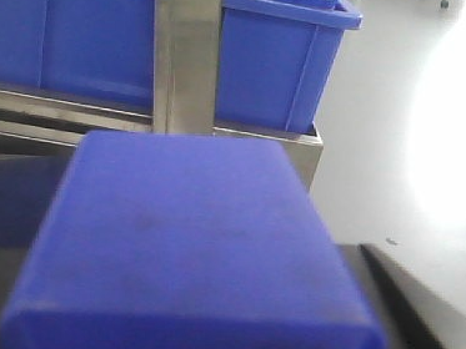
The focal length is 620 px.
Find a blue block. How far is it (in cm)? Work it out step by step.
Location: (188, 303)
Endpoints: (15, 286), (356, 286)
Span in the image = 356 - 15 = 341 px
Actual span ≈ 4.1 cm
Depth = focal length * actual span / span in the image = 620 * 4.1 / 341 = 7.5 cm
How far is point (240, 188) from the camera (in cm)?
9.9
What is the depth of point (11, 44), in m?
0.677
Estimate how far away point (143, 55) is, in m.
0.677
